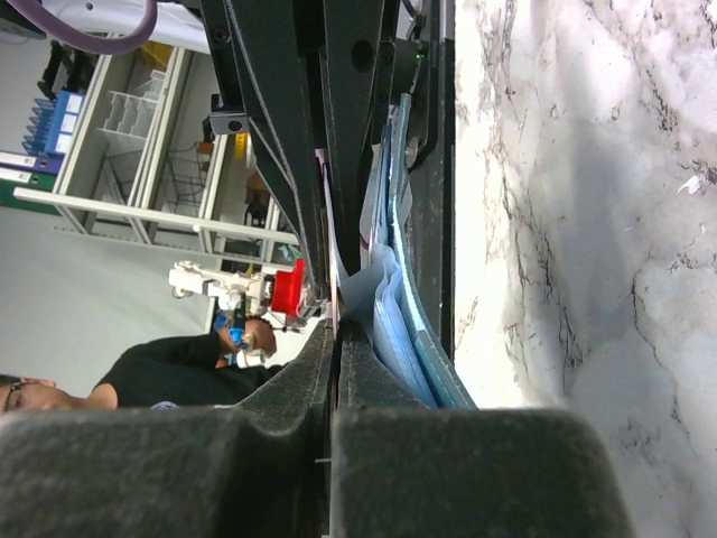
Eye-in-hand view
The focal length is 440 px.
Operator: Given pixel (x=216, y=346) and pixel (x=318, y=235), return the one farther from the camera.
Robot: Pixel (x=216, y=346).
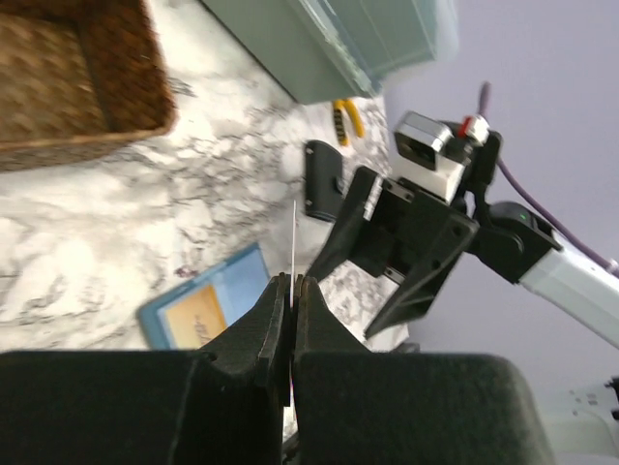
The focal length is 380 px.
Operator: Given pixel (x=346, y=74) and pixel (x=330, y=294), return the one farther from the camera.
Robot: Pixel (x=330, y=294).
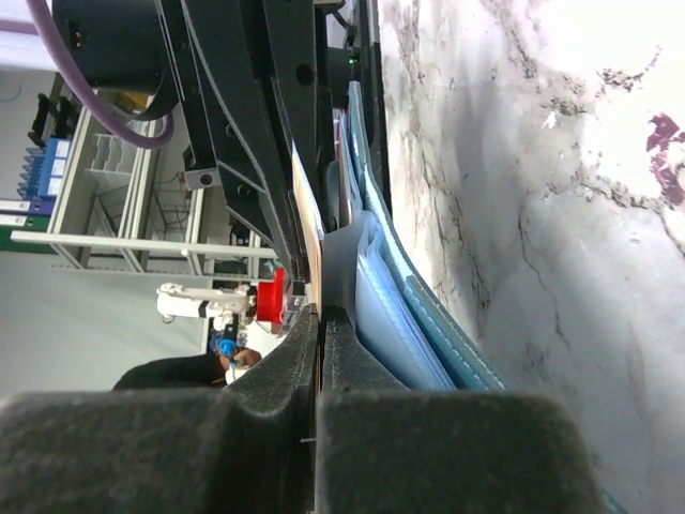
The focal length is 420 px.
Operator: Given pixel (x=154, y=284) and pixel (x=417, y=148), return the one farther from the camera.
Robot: Pixel (x=154, y=284).
